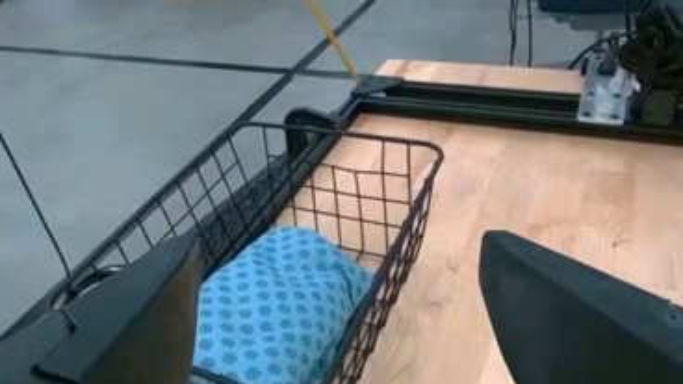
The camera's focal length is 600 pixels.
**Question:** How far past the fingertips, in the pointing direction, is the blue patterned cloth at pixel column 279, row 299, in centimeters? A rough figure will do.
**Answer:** Measured along the approach axis, the fingertips are short of the blue patterned cloth at pixel column 279, row 299 by 31 cm.

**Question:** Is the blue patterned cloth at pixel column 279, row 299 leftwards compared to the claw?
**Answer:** yep

